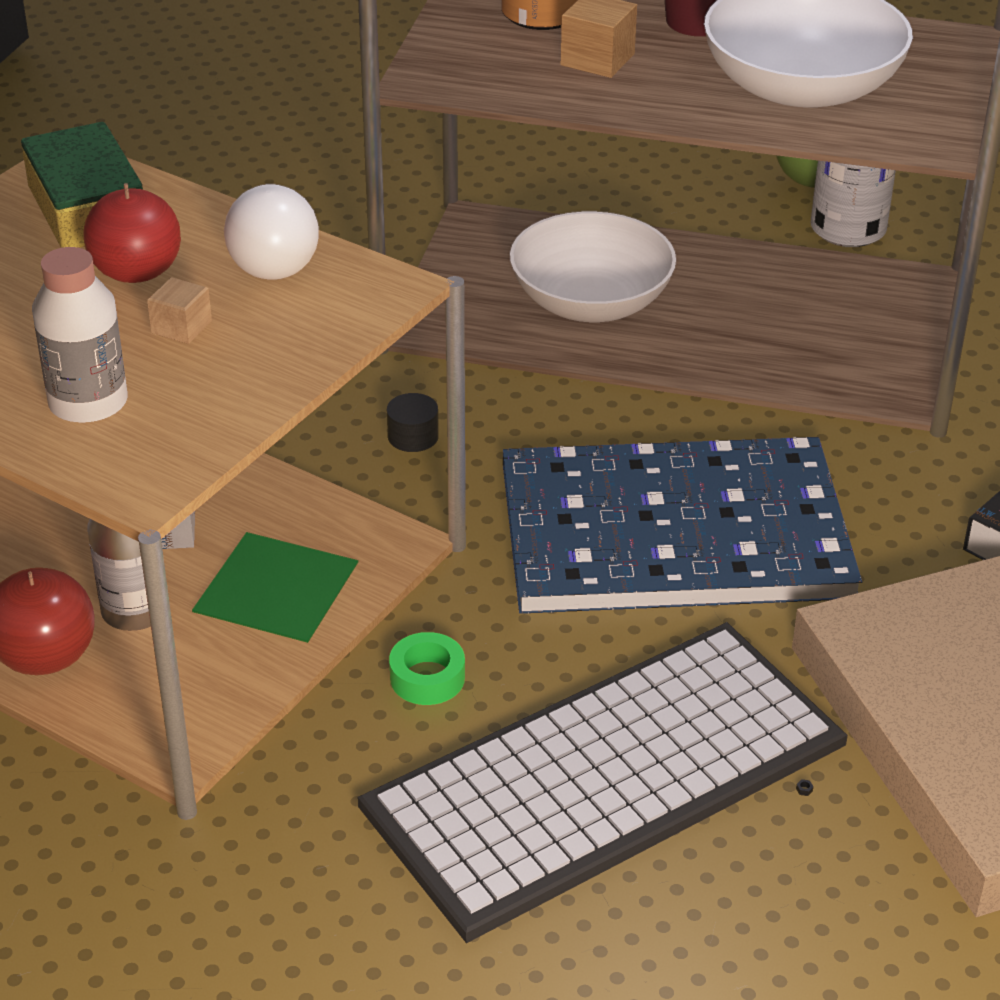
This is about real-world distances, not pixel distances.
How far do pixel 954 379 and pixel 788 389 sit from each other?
5.49 inches

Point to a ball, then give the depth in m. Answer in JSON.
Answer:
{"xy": [271, 232], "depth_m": 1.344}

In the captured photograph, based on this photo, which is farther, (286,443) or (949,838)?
(286,443)

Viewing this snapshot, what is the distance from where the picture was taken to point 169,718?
1276mm

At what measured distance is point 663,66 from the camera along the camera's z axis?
1.616 m

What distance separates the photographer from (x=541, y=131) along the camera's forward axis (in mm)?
2003

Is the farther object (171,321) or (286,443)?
(286,443)

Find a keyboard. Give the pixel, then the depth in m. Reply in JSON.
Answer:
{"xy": [597, 778], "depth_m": 1.343}

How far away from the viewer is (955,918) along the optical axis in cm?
127.9

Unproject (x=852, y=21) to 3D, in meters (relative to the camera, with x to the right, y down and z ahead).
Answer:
(0.275, -0.374, 1.619)

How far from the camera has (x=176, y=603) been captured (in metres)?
1.479

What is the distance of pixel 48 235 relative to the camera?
1.428m

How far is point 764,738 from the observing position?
1370 mm

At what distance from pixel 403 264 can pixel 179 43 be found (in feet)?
2.748

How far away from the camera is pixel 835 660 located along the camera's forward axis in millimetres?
1395

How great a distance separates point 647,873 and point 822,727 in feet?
0.541

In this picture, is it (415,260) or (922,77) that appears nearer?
(922,77)

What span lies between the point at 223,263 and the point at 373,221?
26.0 cm

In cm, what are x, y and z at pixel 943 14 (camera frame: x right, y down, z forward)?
(46.9, -51.3, 219.4)
